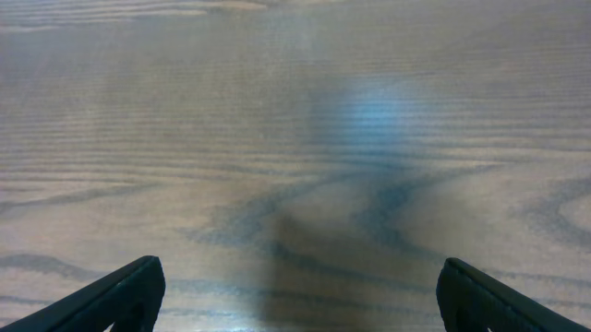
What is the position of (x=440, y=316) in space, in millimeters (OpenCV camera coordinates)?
(83, 88, 174)

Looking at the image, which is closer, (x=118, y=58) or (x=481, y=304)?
(x=481, y=304)

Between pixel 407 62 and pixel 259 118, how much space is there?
132 mm

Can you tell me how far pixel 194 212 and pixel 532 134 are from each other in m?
0.249

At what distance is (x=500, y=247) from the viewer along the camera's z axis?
18.6cm

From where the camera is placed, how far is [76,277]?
20.1 cm

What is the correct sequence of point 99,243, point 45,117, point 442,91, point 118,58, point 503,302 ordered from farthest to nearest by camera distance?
point 118,58 → point 45,117 → point 442,91 → point 99,243 → point 503,302

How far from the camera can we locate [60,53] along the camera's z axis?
0.953 ft

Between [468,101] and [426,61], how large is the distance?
4.9 centimetres

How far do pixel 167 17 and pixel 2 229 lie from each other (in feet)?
0.748

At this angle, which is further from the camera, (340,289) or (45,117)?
(45,117)

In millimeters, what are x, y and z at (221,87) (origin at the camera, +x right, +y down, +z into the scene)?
(-66, -68, 256)

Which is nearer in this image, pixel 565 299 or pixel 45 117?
pixel 565 299

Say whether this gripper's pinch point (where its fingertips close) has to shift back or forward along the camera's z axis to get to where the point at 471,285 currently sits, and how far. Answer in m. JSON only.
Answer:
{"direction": "back", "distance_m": 0.018}

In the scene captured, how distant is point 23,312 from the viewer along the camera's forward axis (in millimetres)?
195

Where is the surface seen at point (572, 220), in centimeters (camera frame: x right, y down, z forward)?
(17.4, 3.4, 18.8)

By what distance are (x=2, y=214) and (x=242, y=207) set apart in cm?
18.6

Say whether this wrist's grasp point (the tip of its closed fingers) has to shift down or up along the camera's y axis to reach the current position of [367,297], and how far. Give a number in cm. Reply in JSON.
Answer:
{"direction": "down", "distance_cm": 4.6}

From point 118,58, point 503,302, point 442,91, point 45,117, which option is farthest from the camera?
point 118,58

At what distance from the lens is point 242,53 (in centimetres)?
26.9

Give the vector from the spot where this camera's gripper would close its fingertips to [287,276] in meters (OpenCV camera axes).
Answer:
(-0.006, 0.036, 0.095)

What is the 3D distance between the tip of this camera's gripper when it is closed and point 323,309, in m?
0.102

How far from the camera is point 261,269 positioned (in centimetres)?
19.3

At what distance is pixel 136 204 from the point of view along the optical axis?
0.719 ft

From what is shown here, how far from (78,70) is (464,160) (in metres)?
0.343

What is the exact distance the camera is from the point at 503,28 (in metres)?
0.255

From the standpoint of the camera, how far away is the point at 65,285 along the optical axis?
0.200 m
